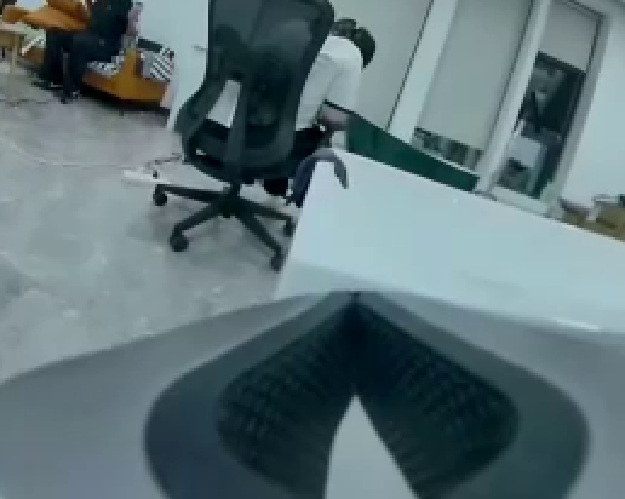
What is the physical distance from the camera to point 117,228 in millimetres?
1249

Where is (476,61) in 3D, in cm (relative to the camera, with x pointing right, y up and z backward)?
(155.7, 167.4, -288.4)

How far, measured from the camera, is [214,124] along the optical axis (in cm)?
116.9

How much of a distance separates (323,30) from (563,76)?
3.27 meters

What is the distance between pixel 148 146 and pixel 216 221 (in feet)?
3.34

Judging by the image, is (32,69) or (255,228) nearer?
(255,228)

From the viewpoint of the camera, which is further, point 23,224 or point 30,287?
point 23,224

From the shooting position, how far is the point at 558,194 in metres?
3.18

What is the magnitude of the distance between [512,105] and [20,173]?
142.23 inches

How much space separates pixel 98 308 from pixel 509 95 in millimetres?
3488

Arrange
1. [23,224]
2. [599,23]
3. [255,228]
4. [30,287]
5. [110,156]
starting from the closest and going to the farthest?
[30,287], [23,224], [255,228], [110,156], [599,23]

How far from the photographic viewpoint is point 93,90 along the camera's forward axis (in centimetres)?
275.0

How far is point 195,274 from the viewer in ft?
3.93

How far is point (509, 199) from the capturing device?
3279 mm

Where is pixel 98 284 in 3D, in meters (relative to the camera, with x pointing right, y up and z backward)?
(-0.580, -0.125, -0.977)

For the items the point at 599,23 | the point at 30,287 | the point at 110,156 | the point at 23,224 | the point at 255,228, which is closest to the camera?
the point at 30,287

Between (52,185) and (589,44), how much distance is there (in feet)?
14.70

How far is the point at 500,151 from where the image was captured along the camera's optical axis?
10.121 feet

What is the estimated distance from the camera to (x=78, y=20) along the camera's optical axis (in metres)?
2.62

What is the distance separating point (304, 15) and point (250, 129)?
42.2 cm

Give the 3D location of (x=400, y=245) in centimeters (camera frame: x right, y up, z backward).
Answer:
(21.3, 0.3, -89.4)

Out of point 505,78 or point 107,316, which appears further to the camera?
point 505,78

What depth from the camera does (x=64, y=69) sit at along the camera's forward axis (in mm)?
2403
